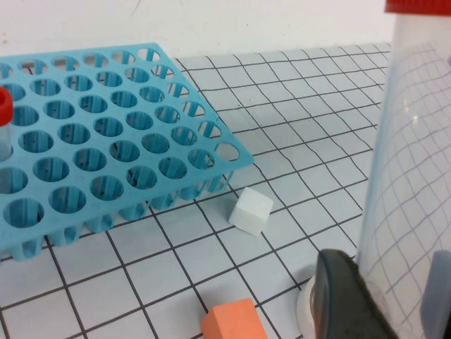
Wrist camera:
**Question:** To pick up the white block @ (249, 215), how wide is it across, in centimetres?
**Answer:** The white block @ (249, 215): about 3.4 centimetres.

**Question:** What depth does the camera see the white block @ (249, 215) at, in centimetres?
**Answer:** 42.8 centimetres from the camera.

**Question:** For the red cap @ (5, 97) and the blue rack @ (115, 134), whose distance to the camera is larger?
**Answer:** It would be the blue rack.

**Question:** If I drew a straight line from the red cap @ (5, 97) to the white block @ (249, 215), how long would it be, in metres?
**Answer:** I get 0.237 metres.

